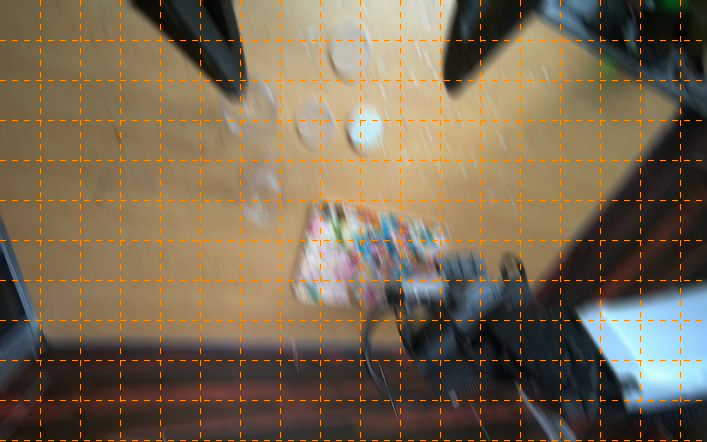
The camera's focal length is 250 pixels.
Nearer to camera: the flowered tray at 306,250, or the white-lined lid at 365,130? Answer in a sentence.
Weighing the flowered tray at 306,250 against the white-lined lid at 365,130 for camera distance, the nearer is the white-lined lid.

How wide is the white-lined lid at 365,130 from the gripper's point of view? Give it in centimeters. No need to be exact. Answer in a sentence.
The width across the white-lined lid at 365,130 works out to 5 centimeters.

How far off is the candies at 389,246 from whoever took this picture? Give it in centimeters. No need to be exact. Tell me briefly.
The depth of the candies at 389,246 is 51 centimeters.

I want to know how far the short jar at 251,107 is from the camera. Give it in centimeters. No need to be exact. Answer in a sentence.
The distance from the camera to the short jar at 251,107 comes out to 34 centimeters.

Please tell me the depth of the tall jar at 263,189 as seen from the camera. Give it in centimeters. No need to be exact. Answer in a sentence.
Looking through the camera, the tall jar at 263,189 is about 30 centimeters away.

